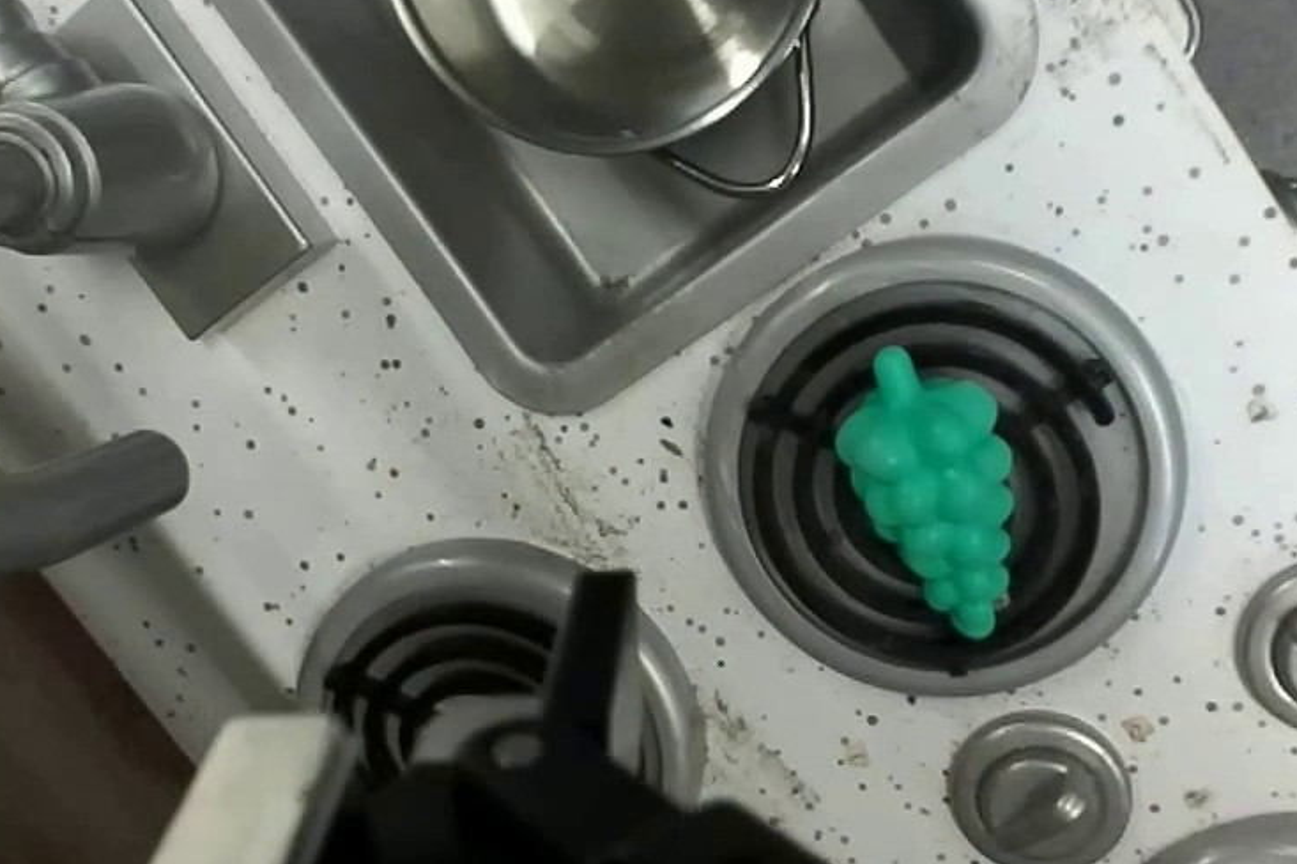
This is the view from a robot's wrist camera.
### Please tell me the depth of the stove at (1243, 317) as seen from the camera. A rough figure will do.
0.36 m

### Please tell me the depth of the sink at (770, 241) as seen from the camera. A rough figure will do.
0.37 m

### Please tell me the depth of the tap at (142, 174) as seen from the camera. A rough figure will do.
0.34 m

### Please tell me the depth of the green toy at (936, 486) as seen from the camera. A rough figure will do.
0.33 m

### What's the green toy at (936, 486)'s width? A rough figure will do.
0.04 m

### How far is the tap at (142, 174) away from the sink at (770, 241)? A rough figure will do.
0.17 m

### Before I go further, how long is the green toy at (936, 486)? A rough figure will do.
0.08 m

